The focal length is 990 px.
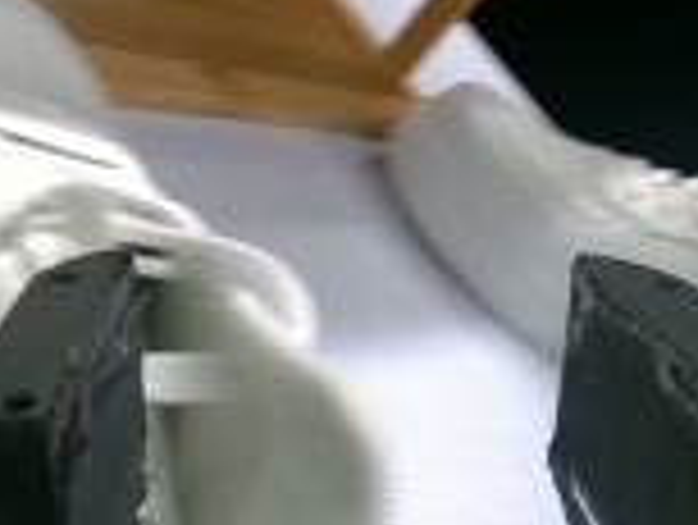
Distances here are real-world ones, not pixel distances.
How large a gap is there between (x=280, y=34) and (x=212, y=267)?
1.116 feet

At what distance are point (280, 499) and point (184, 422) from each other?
41mm

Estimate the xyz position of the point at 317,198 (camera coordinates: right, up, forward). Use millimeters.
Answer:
(-13, 25, 399)

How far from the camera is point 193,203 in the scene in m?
0.340

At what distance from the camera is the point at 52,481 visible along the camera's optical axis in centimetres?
7.4

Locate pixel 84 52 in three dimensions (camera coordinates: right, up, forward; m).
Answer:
(-0.092, 0.072, 0.344)

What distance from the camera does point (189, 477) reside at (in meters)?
0.176

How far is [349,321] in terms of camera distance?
0.353 m

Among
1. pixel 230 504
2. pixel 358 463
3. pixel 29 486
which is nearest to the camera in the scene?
pixel 29 486

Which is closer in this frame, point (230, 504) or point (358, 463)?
point (358, 463)

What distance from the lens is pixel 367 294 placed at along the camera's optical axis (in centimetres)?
37.4

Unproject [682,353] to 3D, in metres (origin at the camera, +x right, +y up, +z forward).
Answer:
(0.029, -0.008, 0.088)

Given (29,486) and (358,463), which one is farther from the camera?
(358,463)

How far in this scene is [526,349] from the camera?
429mm

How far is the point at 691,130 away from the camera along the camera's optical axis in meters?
1.307

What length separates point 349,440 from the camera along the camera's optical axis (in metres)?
0.135

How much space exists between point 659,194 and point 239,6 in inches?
8.12

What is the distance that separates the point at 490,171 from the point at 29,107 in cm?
24.7

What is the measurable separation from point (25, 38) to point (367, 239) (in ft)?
0.638

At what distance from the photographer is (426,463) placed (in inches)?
12.77

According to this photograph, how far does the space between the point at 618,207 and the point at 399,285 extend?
0.314 feet

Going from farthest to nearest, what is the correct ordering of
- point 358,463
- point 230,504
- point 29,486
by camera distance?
point 230,504 → point 358,463 → point 29,486
